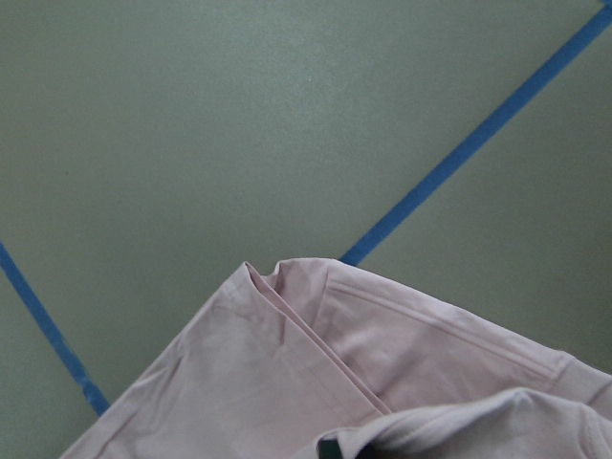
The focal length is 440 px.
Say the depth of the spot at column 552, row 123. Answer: 10.0 in.
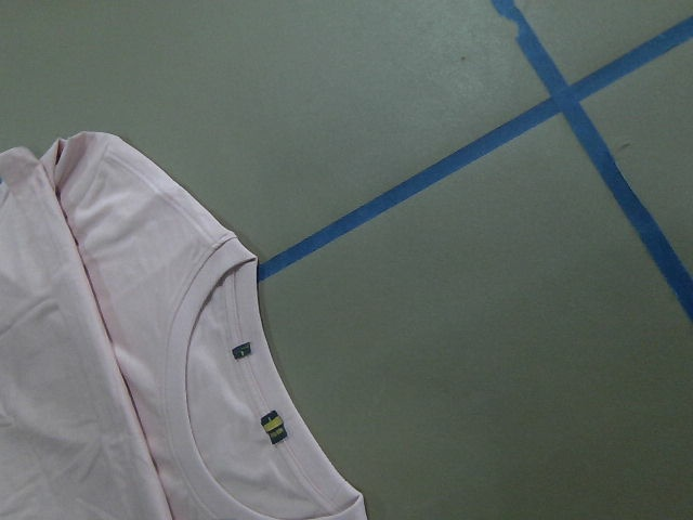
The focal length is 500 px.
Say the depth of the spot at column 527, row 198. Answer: 10.5 in.
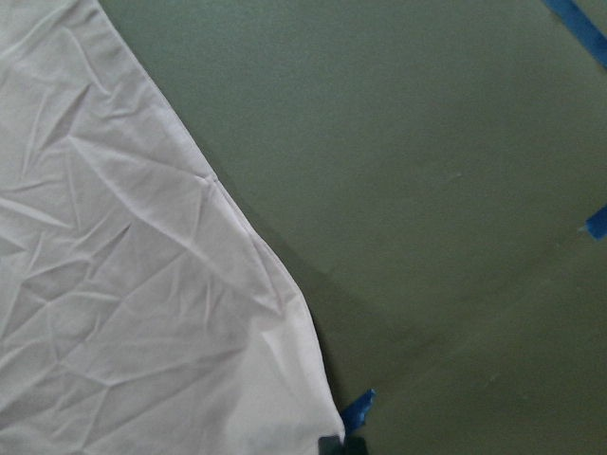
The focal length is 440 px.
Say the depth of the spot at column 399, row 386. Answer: 7.7 in.
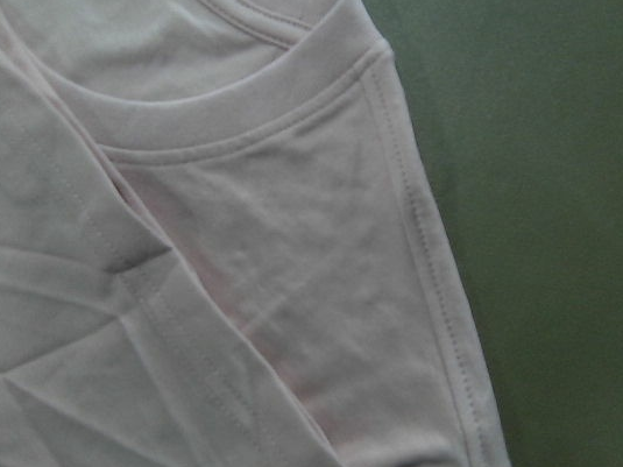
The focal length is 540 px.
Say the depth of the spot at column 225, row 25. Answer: 6.8 in.
